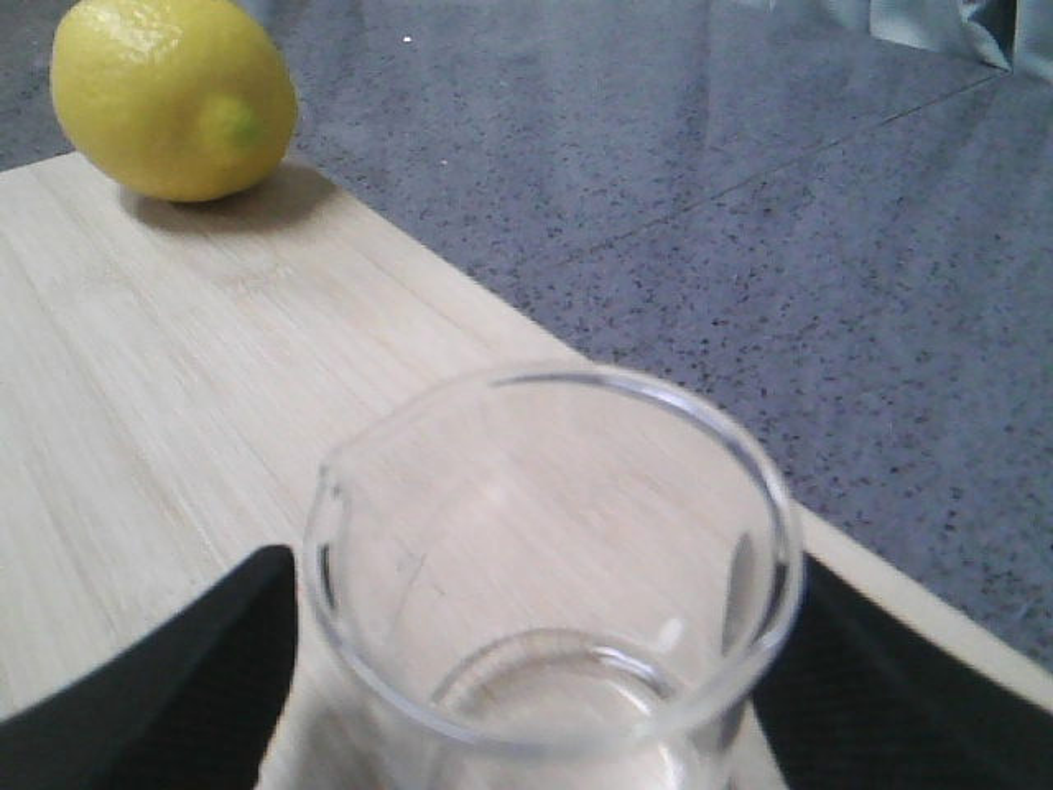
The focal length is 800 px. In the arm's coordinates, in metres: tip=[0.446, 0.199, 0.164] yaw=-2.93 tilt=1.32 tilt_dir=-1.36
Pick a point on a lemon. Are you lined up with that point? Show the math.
Lemon: at (173, 94)
Going straight down, the gripper lands at: (539, 683)
Error right in the picture ≈ -0.096 m
Error up in the picture ≈ 0.150 m
Picture right, in the arm's axes = (cos(yaw), sin(yaw)) = (cos(-2.93), sin(-2.93)) = (-0.978, -0.210)
Picture up, in the arm's axes = (-sin(yaw), cos(yaw)) = (0.210, -0.978)
Move = error right × picture right + error up × picture up = -0.096 × (-0.978, -0.210) + 0.150 × (0.210, -0.978) = (0.125, -0.127) m
Target = tip + move = (0.446, 0.199) + (0.125, -0.127) = (0.571, 0.072) m
Distance to move = √(0.125² + (-0.127)²) = 0.178 m
Lined up (within 0.02 m)? 0.178 ≥ 0.02, so no
